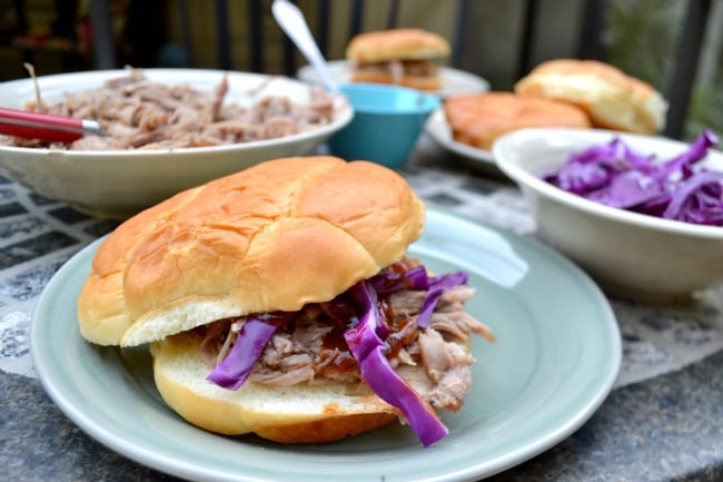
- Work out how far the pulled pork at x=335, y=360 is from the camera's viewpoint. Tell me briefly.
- 28.5 cm from the camera.
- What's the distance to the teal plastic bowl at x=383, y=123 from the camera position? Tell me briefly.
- Around 49.5 cm.
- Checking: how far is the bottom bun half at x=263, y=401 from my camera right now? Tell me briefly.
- About 27.7 cm.
